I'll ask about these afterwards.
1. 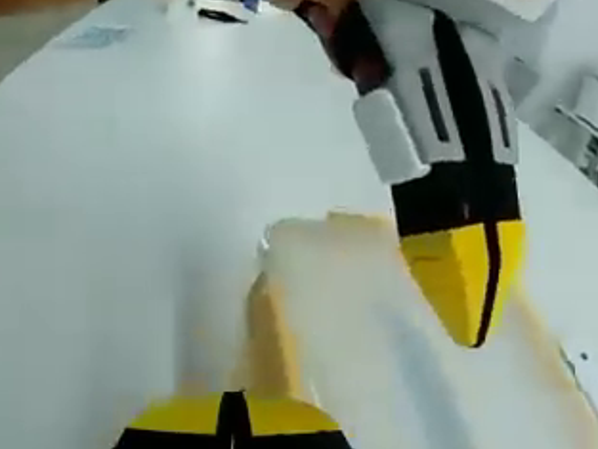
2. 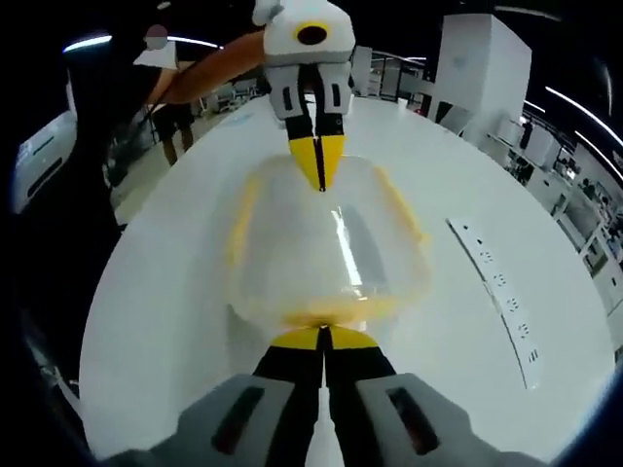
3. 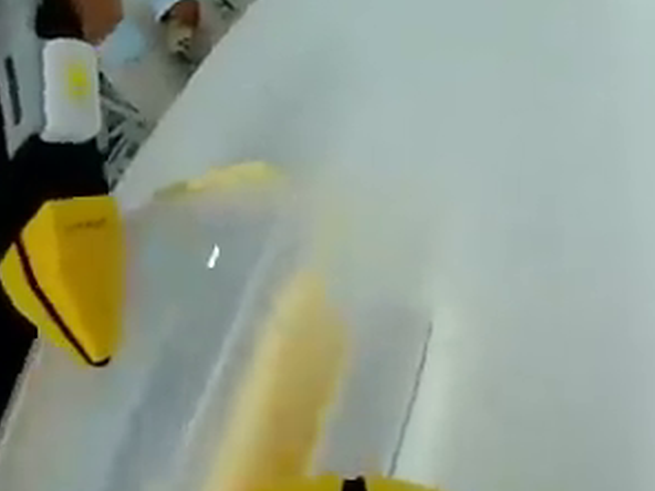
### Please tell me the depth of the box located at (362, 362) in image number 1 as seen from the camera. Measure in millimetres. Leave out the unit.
236

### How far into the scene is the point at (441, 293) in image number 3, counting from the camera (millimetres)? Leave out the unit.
182

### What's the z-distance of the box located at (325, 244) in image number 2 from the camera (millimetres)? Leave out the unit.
243

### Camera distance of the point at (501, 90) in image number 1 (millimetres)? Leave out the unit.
156

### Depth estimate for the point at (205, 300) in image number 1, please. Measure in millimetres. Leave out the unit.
239

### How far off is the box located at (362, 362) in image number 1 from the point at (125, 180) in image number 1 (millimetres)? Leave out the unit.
235

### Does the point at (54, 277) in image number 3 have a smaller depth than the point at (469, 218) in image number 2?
Yes

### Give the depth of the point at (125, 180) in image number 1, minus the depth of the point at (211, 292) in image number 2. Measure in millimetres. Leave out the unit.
123

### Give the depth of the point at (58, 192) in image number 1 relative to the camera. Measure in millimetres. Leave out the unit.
278

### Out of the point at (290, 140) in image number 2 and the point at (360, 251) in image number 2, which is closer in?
point at (290, 140) in image number 2

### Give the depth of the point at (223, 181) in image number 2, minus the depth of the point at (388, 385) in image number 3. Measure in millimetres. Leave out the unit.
180

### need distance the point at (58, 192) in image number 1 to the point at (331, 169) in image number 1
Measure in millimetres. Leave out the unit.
272

